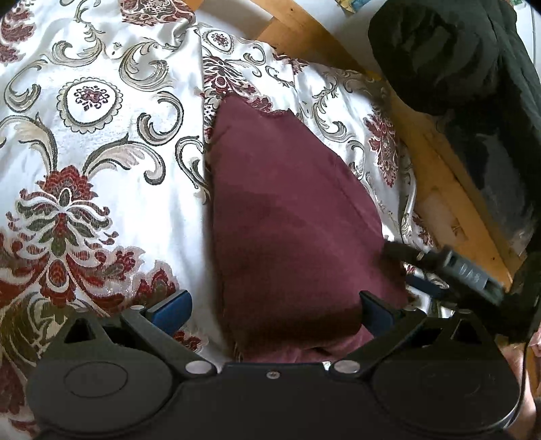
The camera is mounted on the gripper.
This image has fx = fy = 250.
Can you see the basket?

no

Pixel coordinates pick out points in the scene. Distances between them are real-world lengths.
Measure the straight-line distance from point (150, 256) to point (89, 75). Round it.

approx. 20cm

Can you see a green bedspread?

no

